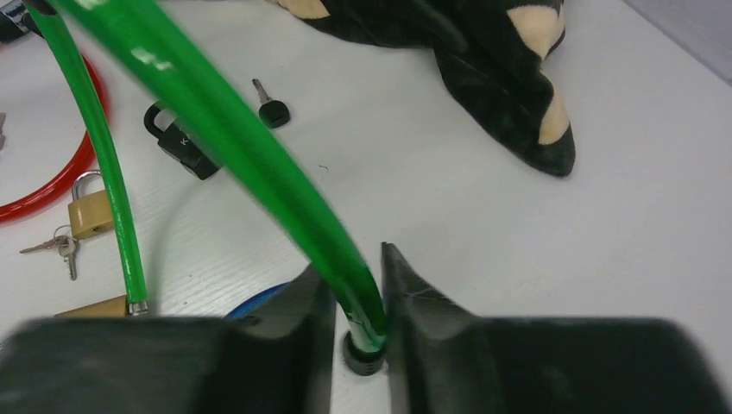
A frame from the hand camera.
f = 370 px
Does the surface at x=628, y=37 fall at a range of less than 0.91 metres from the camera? Yes.
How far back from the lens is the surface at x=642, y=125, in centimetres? 35.0 centimetres.
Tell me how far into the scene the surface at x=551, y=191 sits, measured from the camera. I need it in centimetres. 32.1 centimetres.
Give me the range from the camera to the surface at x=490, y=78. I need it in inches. 12.8 inches.
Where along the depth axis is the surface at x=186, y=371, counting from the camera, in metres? 0.032 metres.
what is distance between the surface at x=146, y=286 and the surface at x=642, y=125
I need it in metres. 0.456 metres.
